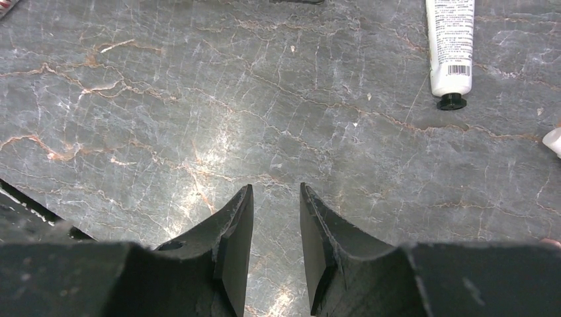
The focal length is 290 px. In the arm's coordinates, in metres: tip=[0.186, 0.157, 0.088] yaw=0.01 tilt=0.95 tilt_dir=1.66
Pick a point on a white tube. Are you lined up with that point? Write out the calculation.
White tube: pixel (448, 12)
Spot straight below the gripper: (289, 186)
Offset right in the picture ≈ 0.118 m
Offset up in the picture ≈ 0.127 m
Picture right, in the arm's axes = (cos(yaw), sin(yaw)) = (cos(0.01), sin(0.01)) = (1.000, 0.010)
Picture up, in the arm's axes = (-sin(yaw), cos(yaw)) = (-0.010, 1.000)
Move = offset right * picture right + offset up * picture up = 0.118 * (1.000, 0.010) + 0.127 * (-0.010, 1.000) = (0.117, 0.128) m
Target = tip + move = (0.186, 0.157) + (0.117, 0.128) = (0.303, 0.285) m
Length of the move = sqrt(0.117^2 + 0.128^2) = 0.173 m
Lined up (within 0.02 m)? 0.173 >= 0.02, so no
